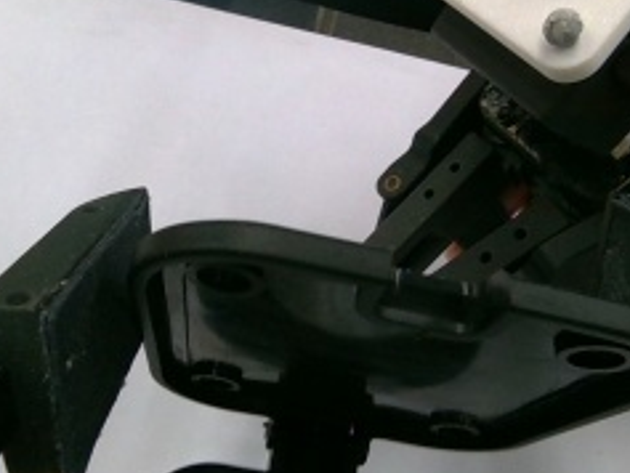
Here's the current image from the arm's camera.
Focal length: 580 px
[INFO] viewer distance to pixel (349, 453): 4.4 in.
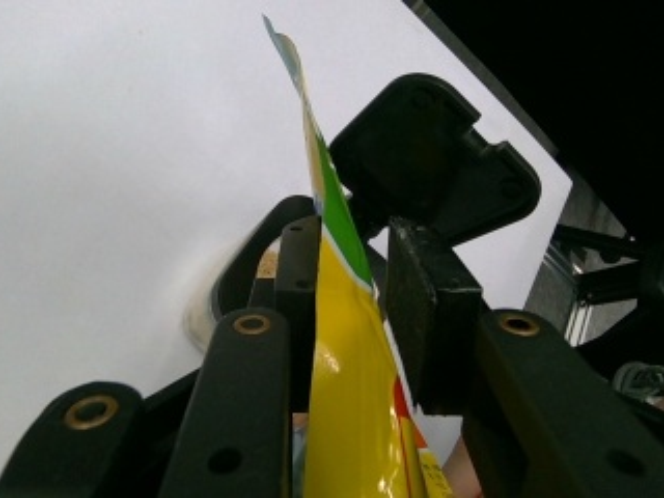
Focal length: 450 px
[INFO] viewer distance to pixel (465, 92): 16.3 in.
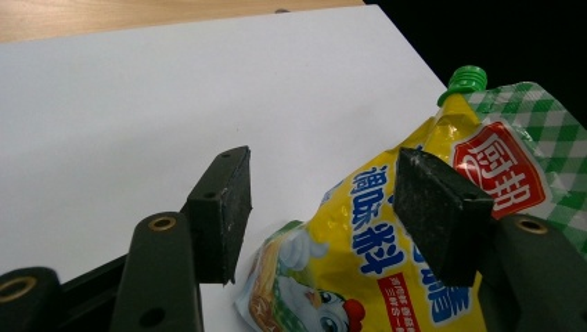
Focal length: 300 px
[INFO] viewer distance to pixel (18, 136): 7.7 in.
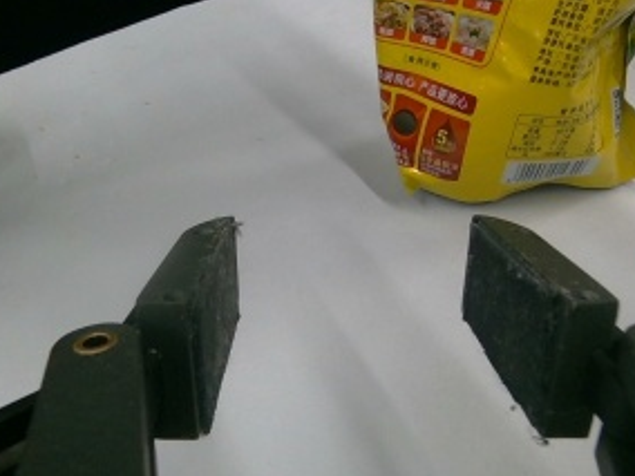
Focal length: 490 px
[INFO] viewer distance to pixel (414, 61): 6.7 in.
